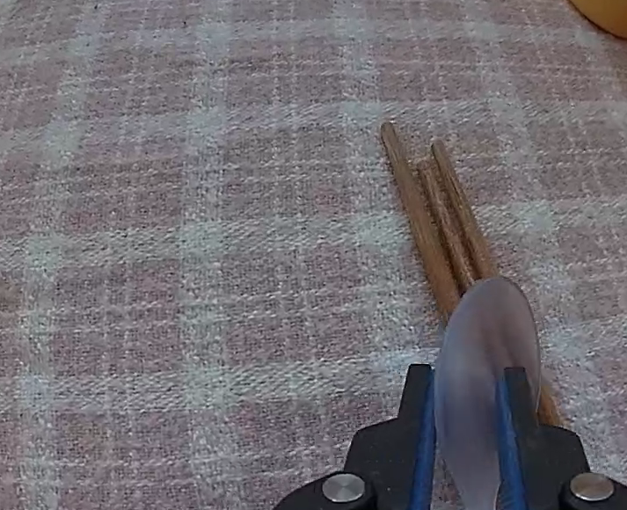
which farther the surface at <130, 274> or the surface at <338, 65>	The surface at <338, 65>.
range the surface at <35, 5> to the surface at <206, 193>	12.3 cm.
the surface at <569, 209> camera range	15.4 cm.
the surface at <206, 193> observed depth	15.2 cm.
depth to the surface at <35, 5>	18.4 cm.
